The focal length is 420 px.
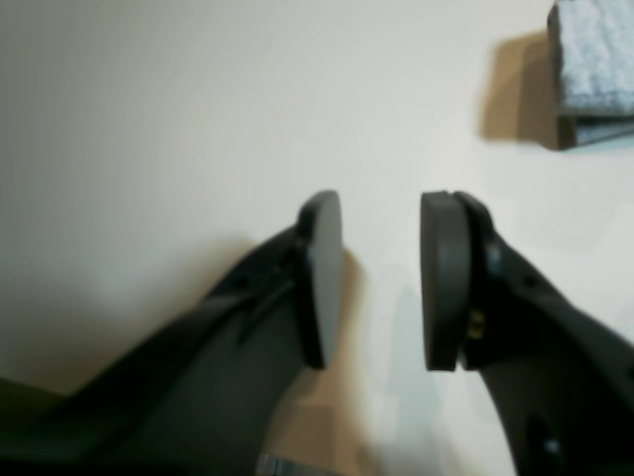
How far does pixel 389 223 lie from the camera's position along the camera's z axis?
0.17 m

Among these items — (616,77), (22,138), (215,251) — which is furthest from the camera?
(22,138)

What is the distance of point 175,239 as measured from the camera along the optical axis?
0.741ft

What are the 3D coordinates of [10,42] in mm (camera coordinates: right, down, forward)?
(-204, -132, 322)

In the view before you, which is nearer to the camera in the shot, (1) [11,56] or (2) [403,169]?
(2) [403,169]

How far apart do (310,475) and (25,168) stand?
25.4 cm

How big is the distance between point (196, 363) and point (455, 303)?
4.9 centimetres

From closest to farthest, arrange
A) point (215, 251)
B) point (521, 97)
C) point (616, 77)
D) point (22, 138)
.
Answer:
point (616, 77)
point (521, 97)
point (215, 251)
point (22, 138)

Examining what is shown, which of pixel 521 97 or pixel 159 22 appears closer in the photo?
pixel 521 97

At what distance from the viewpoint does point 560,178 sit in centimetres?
13.7

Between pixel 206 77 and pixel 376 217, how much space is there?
5.10 inches

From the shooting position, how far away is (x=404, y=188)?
16.8cm

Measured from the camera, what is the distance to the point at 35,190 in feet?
0.93

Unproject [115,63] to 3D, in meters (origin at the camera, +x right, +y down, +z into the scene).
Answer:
(-0.117, -0.103, 0.273)

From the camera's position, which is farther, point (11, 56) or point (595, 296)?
point (11, 56)

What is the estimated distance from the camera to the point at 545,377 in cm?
6.5

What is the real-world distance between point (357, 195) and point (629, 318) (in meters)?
0.11

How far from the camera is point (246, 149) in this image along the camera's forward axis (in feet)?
0.70

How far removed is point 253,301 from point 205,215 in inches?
5.78

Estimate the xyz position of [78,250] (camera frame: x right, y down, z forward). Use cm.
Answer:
(-12.9, 0.7, 25.8)

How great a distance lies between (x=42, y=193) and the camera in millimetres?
279

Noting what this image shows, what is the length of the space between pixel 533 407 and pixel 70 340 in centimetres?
24.5

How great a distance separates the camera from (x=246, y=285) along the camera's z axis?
0.09 metres
